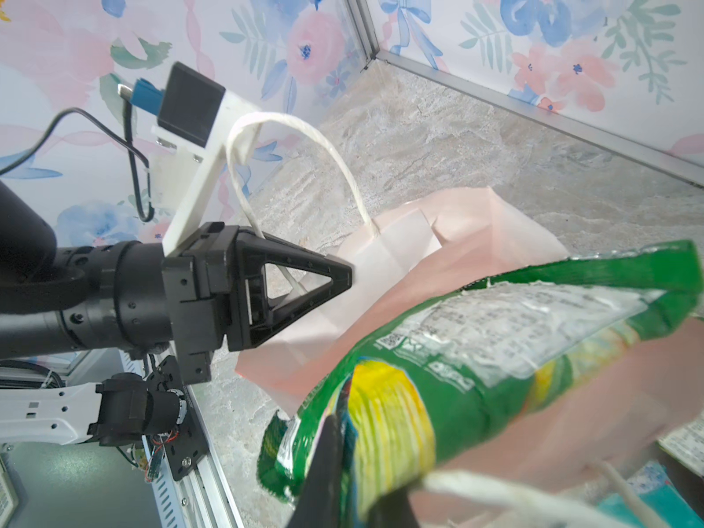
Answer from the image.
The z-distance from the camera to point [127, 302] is 15.6 centimetres.
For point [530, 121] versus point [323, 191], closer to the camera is point [530, 121].
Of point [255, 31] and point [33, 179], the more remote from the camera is point [255, 31].
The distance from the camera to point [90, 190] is 52.5 centimetres.
